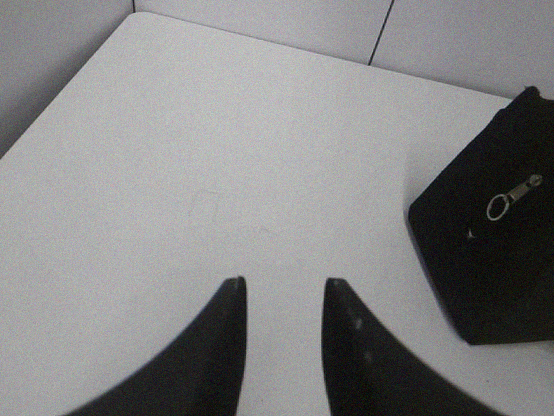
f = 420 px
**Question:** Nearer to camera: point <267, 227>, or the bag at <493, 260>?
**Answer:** the bag at <493, 260>

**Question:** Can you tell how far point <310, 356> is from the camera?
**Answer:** 0.357 m

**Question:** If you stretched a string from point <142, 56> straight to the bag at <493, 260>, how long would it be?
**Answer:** 0.540 m

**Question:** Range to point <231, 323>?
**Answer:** 0.091 m

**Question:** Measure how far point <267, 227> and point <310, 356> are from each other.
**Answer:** 0.141 m

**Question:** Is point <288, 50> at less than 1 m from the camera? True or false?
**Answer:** true

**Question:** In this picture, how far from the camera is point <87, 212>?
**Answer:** 0.427 m

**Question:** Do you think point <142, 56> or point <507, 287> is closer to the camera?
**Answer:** point <507, 287>

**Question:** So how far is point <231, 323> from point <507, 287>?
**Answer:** 0.321 m

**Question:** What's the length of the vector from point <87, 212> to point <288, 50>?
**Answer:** 0.434 m

